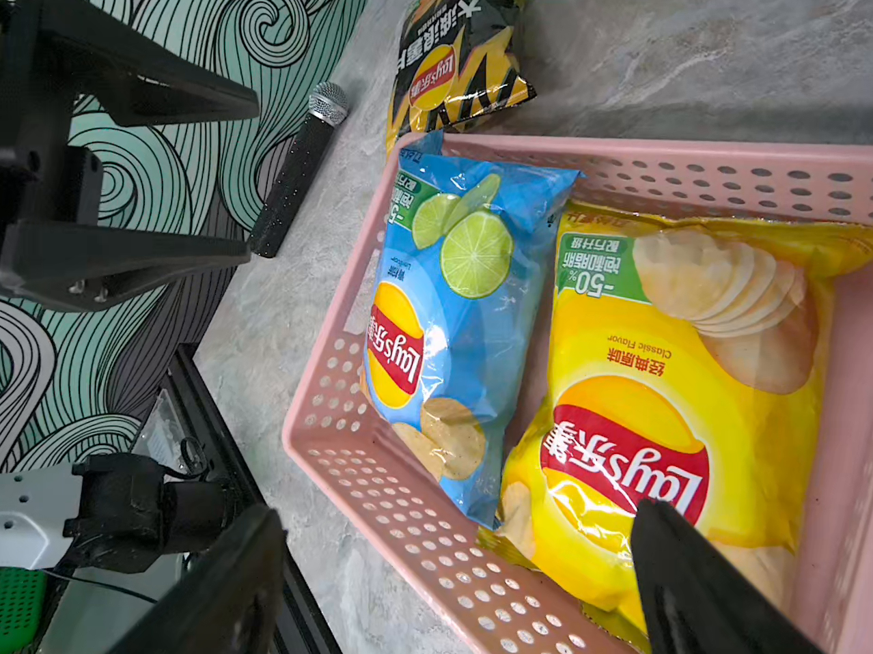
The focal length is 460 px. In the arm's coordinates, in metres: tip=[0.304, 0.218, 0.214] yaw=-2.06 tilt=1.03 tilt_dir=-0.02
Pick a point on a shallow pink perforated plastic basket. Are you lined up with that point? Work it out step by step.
Shallow pink perforated plastic basket: at (539, 631)
Going straight down, the gripper lands at: (688, 499)
Gap right in the picture: about -0.076 m
Gap up in the picture: about -0.061 m
Picture right, in the arm's axes = (cos(yaw), sin(yaw)) = (cos(-2.06), sin(-2.06)) = (-0.470, -0.883)
Picture up, in the arm's axes = (-sin(yaw), cos(yaw)) = (0.883, -0.470)
Move = gap right * picture right + gap up * picture up = -0.076 * (-0.470, -0.883) + (-0.061) * (0.883, -0.470) = (-0.018, 0.096) m
New position = tip + move = (0.304, 0.218) + (-0.018, 0.096) = (0.286, 0.314) m
Length of the move = sqrt((-0.018)^2 + 0.096^2) = 0.098 m
Lined up (within 0.02 m)? 0.098 >= 0.02, so no
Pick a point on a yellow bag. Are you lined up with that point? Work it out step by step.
Yellow bag: at (693, 306)
Going straight down, the gripper lands at: (688, 499)
Gap right in the picture: about 0.030 m
Gap up in the picture: about 0.080 m
Picture right, in the arm's axes = (cos(yaw), sin(yaw)) = (cos(-2.06), sin(-2.06)) = (-0.470, -0.883)
Picture up, in the arm's axes = (-sin(yaw), cos(yaw)) = (0.883, -0.470)
Move = gap right * picture right + gap up * picture up = 0.030 * (-0.470, -0.883) + 0.080 * (0.883, -0.470) = (0.057, -0.064) m
New position = tip + move = (0.304, 0.218) + (0.057, -0.064) = (0.361, 0.154) m
Length of the move = sqrt(0.057^2 + (-0.064)^2) = 0.086 m
Lined up (within 0.02 m)? 0.086 >= 0.02, so no
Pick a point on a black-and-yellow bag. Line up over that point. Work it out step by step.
Black-and-yellow bag: at (457, 70)
Going straight down, the gripper lands at: (688, 499)
Gap right in the picture: about -0.113 m
Gap up in the picture: about 0.306 m
Picture right, in the arm's axes = (cos(yaw), sin(yaw)) = (cos(-2.06), sin(-2.06)) = (-0.470, -0.883)
Picture up, in the arm's axes = (-sin(yaw), cos(yaw)) = (0.883, -0.470)
Move = gap right * picture right + gap up * picture up = -0.113 * (-0.470, -0.883) + 0.306 * (0.883, -0.470) = (0.323, -0.044) m
New position = tip + move = (0.304, 0.218) + (0.323, -0.044) = (0.627, 0.174) m
Length of the move = sqrt(0.323^2 + (-0.044)^2) = 0.326 m
Already lined up (within 0.02 m)? 0.326 >= 0.02, so no
